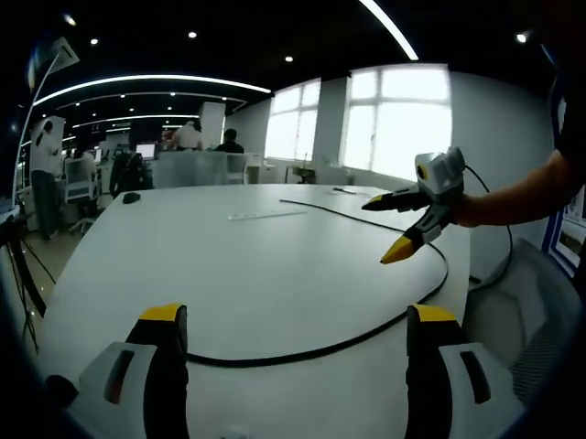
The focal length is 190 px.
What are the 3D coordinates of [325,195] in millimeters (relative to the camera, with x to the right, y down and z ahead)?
(177, -162, 1170)

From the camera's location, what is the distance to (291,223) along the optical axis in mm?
594

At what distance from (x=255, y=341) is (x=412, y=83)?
315.5 centimetres

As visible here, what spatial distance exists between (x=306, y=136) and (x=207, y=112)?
360.8cm

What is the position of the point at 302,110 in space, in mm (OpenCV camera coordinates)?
(127, -2291, 3518)

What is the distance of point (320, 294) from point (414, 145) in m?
2.624

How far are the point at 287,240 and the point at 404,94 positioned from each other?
2.860 metres

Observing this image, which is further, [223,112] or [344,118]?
[223,112]

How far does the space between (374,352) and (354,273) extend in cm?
18.8

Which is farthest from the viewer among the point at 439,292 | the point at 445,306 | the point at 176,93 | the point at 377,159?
the point at 176,93

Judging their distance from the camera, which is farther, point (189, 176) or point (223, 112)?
point (223, 112)

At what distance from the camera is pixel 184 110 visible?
4.939 m

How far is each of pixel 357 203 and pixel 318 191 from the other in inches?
12.33

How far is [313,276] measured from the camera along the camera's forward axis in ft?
1.089

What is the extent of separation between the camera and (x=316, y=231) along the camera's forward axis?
54.9 centimetres

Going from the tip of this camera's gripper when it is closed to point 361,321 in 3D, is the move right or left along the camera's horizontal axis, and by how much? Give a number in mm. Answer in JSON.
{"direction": "right", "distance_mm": 85}

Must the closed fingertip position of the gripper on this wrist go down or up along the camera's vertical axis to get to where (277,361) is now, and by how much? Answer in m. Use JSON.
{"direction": "down", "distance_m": 0.087}

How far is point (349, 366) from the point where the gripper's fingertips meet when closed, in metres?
0.119

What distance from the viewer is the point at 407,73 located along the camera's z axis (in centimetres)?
184.0

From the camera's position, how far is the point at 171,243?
1.196 feet

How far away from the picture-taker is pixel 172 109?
477.9cm

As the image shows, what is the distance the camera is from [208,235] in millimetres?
434

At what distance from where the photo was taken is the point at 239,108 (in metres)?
5.353

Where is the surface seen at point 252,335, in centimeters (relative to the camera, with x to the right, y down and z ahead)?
(-5.1, 13.2, 19.3)

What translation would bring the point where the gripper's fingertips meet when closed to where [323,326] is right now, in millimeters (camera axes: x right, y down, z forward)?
(31, 75, 105)

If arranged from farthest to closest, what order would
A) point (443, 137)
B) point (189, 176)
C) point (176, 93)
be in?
point (176, 93), point (443, 137), point (189, 176)

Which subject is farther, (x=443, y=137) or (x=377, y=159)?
(x=377, y=159)
